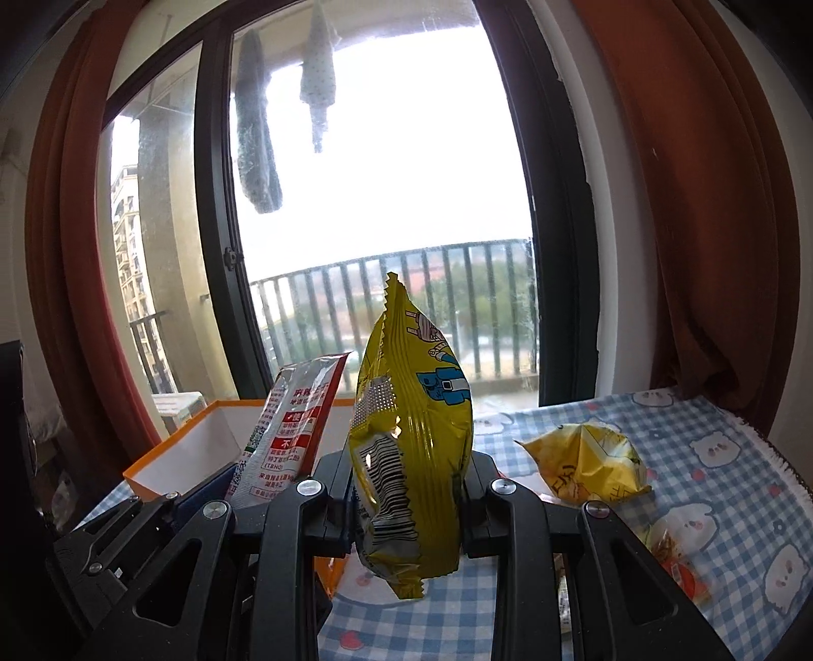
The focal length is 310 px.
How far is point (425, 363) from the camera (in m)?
0.094
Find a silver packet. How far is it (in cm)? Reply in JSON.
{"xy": [292, 432], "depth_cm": 15.0}
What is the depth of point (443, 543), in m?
0.073
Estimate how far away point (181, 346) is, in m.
2.143
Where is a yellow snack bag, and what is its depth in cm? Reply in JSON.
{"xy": [411, 432], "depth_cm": 8.0}
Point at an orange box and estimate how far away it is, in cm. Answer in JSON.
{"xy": [198, 453], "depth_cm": 38.8}
